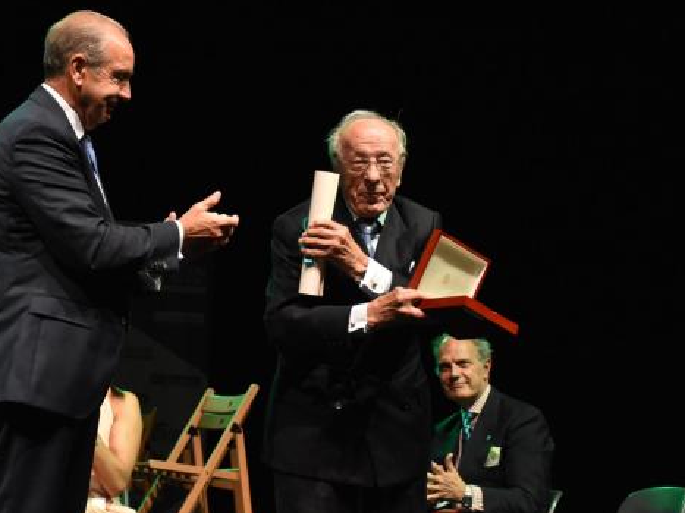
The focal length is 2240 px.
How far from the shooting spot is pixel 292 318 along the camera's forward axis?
4.80m

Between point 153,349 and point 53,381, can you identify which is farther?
point 153,349

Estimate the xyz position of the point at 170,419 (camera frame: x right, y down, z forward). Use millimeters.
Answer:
(-894, 852, 11640)

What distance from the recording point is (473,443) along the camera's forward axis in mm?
7764

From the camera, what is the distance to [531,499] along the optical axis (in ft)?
24.1

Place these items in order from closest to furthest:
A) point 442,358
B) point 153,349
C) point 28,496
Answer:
point 28,496 < point 442,358 < point 153,349

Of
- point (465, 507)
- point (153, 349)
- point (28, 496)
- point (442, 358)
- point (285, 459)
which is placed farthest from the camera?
point (153, 349)

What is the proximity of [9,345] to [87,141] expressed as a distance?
1.89 feet

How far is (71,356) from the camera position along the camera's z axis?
414 centimetres

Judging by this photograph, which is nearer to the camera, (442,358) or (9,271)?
(9,271)

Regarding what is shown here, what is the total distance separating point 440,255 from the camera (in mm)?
4739

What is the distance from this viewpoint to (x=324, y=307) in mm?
4766

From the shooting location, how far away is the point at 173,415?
11648mm

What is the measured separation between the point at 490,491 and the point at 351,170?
2394 mm

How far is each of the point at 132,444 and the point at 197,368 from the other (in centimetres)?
392

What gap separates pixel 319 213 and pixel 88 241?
0.79 meters

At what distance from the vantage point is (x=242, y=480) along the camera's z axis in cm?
896

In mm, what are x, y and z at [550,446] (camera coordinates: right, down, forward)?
(719, 656, 7742)

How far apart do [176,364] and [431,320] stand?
730 cm

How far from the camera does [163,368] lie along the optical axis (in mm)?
11827

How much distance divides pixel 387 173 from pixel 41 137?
1064 millimetres

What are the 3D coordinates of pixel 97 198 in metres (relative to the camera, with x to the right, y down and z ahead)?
(-0.49, -0.12, 4.43)
